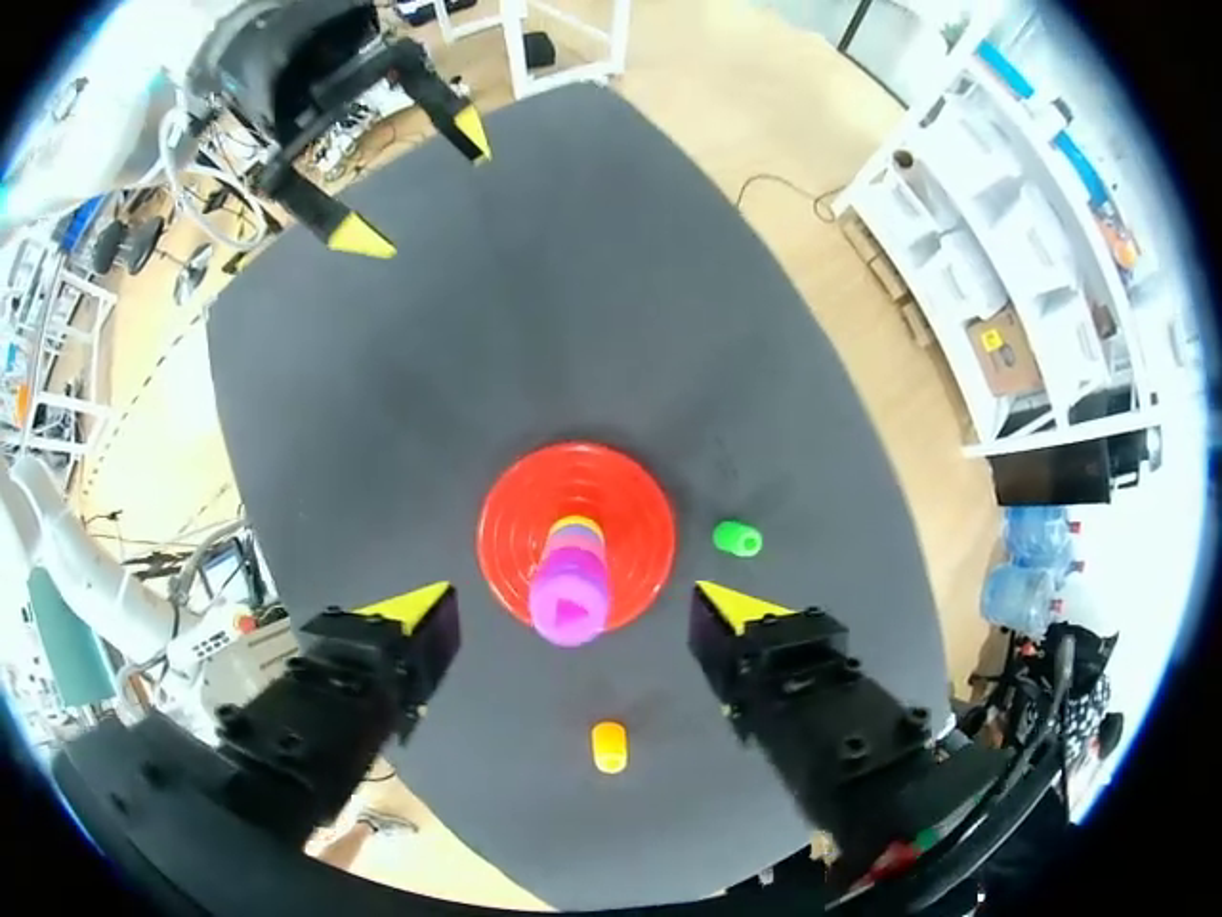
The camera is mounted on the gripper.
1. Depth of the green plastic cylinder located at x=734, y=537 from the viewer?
That's 31.9 centimetres.
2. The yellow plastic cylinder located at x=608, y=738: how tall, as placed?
It's 5.6 centimetres tall.
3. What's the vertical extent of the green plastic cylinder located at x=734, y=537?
Its top is 5.1 centimetres up.
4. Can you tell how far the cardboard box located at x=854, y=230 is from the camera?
Estimated at 113.3 centimetres.
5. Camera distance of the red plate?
Its depth is about 33.6 centimetres.
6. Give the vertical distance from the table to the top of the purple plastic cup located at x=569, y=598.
It reaches 20.8 centimetres.
